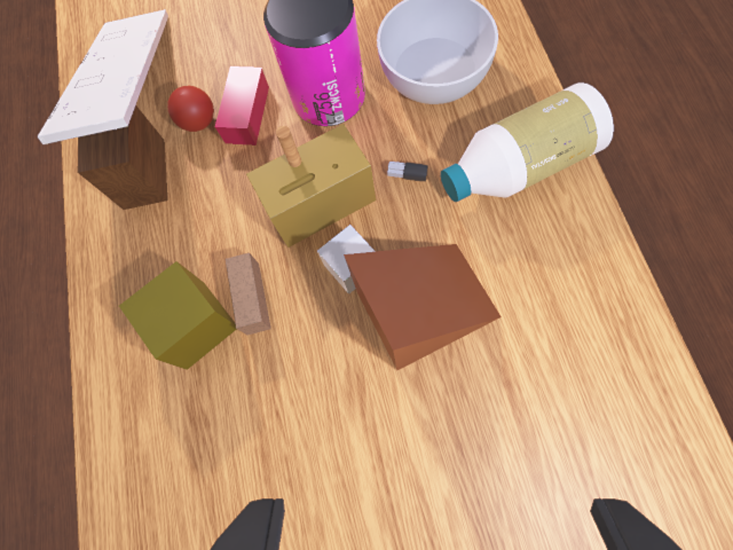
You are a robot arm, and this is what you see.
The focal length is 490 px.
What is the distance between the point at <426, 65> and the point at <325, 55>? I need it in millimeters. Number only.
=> 135
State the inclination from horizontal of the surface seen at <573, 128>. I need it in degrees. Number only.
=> 30
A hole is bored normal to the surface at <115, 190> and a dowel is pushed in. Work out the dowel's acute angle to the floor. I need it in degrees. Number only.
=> 0
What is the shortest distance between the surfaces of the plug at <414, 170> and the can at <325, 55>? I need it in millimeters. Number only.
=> 66
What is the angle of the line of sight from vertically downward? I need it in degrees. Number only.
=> 20
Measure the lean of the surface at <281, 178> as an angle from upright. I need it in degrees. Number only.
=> 90
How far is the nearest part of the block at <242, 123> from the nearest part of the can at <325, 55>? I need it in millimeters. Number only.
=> 27
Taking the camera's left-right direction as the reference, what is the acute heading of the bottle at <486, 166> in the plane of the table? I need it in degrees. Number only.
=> 27
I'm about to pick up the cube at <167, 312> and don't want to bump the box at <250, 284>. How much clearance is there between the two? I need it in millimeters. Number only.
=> 6
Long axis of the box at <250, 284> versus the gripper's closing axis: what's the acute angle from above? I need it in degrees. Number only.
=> 76
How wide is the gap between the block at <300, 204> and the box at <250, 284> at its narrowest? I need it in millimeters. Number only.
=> 30
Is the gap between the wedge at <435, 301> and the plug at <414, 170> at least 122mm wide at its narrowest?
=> no
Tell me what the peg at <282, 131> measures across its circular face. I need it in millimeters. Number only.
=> 11
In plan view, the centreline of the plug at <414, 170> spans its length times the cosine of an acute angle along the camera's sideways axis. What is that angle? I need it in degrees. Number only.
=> 11
